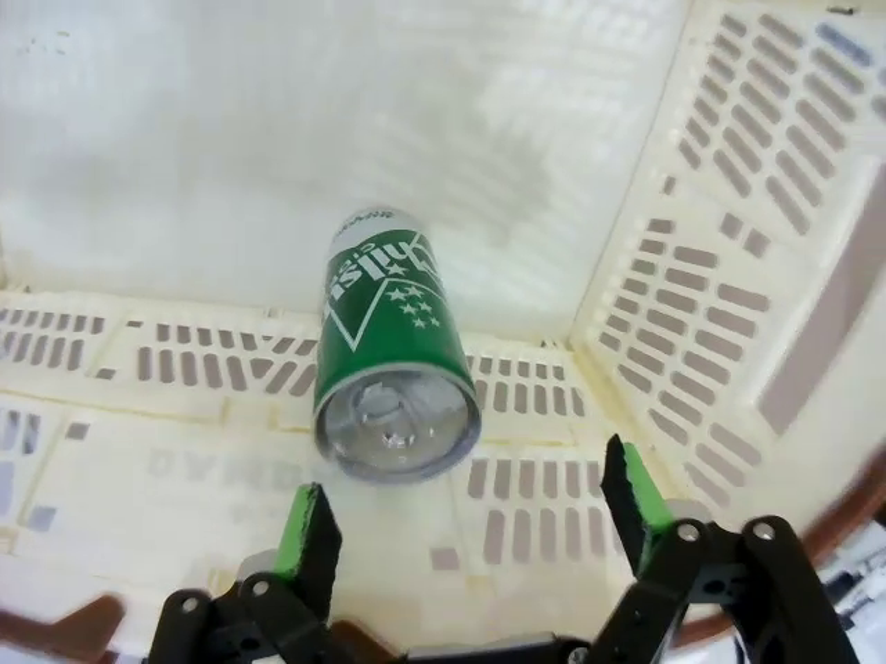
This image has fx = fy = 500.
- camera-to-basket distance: 212 mm
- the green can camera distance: 145 mm
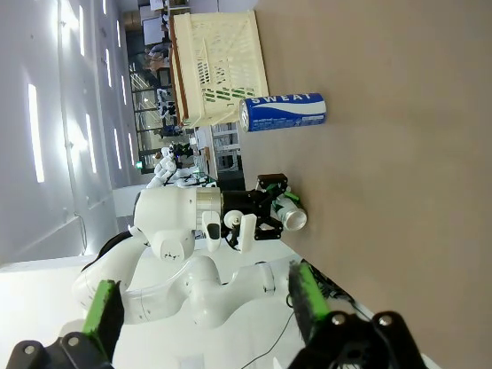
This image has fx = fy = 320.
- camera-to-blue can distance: 459 mm
